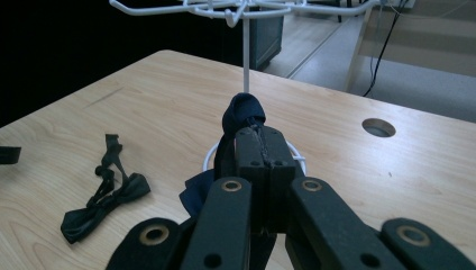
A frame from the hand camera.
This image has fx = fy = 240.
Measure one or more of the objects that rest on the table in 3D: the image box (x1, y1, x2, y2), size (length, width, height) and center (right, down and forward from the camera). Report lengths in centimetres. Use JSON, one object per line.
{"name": "black bow tie", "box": [61, 135, 150, 244], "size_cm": [10.2, 9.8, 3.8], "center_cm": [-17.1, 6.0, 29.1]}

